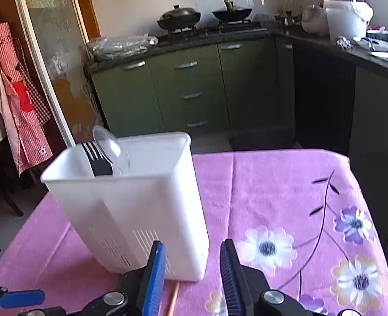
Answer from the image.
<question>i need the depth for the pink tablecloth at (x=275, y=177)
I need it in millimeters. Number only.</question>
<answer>406</answer>
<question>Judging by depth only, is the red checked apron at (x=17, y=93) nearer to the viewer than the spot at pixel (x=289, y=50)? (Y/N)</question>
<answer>Y</answer>
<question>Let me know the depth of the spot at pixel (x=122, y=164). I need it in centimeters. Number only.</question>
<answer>24.2</answer>
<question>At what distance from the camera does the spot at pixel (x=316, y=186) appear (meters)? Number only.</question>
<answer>0.369</answer>
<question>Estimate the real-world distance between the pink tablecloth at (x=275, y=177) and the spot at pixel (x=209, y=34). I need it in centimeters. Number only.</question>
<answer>154.3</answer>
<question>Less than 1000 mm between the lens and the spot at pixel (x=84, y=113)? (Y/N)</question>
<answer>N</answer>
